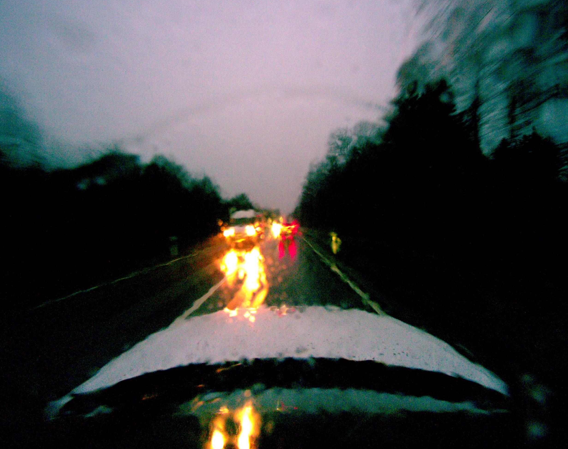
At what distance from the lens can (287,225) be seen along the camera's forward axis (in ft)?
70.5

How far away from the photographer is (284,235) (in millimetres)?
21509

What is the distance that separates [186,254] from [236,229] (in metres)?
5.25

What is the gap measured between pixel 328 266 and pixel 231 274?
11.2 ft

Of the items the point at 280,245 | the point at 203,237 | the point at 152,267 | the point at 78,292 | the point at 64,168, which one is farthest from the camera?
the point at 203,237

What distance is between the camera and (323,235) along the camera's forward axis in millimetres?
11373

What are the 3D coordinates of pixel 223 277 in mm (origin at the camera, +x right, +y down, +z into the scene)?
(-1692, 1436, 6235)

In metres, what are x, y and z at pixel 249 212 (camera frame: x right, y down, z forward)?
(-2.96, -1.00, 18.85)

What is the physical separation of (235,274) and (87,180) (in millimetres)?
18690

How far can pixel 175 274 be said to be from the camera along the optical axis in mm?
11551

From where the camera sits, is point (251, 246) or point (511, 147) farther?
point (251, 246)

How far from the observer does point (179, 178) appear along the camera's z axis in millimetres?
23173

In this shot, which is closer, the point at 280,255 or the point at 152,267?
the point at 152,267

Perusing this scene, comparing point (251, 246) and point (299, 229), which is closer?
point (251, 246)

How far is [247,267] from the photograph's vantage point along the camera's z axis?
60.7 feet

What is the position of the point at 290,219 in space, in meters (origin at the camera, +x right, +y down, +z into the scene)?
(0.62, -0.50, 21.44)

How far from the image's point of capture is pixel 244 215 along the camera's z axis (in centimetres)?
1867

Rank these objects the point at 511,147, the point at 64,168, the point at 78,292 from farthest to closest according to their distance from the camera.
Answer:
the point at 64,168
the point at 511,147
the point at 78,292

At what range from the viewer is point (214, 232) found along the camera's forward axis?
107ft

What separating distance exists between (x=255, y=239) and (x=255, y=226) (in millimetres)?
1008

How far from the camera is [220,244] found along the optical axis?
1751cm

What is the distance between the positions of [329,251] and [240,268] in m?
5.31

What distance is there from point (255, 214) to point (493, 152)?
15561 millimetres
